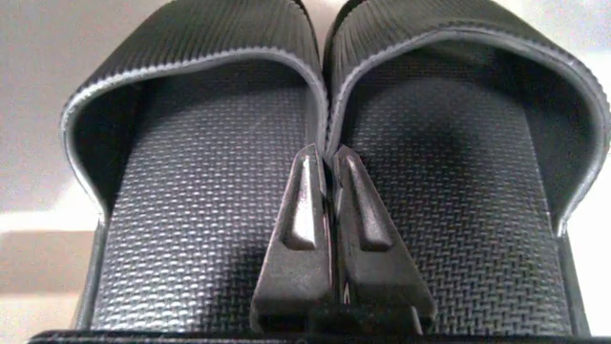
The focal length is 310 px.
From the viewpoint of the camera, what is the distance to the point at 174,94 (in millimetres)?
131

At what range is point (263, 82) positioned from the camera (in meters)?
0.139
